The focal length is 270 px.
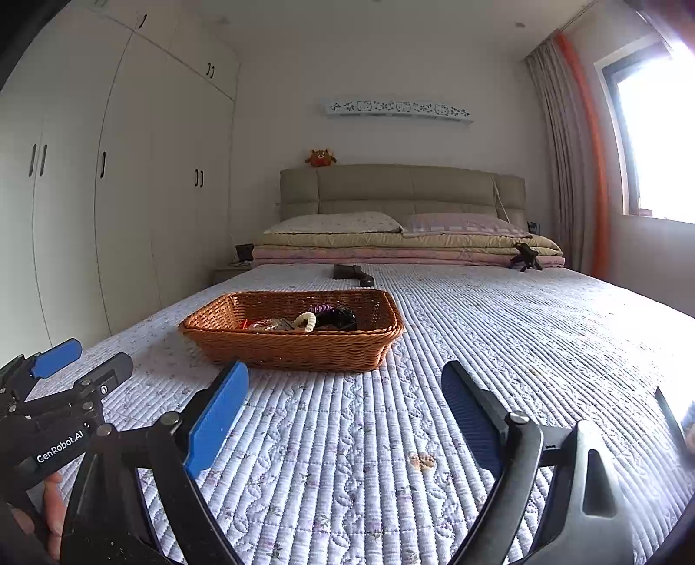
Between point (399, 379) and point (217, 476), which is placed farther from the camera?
point (399, 379)

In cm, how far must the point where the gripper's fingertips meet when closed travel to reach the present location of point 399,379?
19.2

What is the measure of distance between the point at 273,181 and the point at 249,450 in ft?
6.77

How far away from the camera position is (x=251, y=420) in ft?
0.73

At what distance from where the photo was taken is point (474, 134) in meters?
1.69

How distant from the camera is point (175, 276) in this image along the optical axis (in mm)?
1398

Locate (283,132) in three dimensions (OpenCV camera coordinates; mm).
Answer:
(-504, -1249, 1830)

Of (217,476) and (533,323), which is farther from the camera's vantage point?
(533,323)

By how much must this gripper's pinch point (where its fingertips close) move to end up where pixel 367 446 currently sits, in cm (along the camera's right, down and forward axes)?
(1.6, 9.4, 6.6)

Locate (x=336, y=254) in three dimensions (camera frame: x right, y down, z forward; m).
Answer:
(-0.046, -0.163, 1.253)

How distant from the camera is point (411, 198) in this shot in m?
1.73

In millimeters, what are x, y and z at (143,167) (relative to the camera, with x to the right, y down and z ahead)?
(-1084, -649, 1014)

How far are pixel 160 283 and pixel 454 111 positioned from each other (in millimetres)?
2344

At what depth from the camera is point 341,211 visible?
1.75 m

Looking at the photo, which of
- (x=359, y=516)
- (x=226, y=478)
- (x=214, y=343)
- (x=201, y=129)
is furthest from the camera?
(x=201, y=129)

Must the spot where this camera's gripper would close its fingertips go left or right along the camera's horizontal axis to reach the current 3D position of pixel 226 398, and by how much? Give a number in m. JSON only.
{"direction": "left", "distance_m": 0.047}

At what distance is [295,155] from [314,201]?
47.2 cm

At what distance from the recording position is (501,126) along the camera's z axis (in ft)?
5.37

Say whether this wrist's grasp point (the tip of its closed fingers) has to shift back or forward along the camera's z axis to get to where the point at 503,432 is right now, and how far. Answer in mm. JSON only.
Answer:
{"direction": "back", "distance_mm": 67}

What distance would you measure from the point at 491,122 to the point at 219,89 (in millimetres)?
2219

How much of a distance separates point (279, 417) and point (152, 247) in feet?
4.68

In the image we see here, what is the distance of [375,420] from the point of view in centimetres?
22.9

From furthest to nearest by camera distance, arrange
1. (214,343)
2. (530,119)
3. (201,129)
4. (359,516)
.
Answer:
1. (530,119)
2. (201,129)
3. (214,343)
4. (359,516)

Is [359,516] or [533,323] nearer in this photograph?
[359,516]

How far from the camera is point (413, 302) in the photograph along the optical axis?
60.0cm

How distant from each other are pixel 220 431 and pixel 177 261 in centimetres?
167.8

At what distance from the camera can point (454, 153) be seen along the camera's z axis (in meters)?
1.75
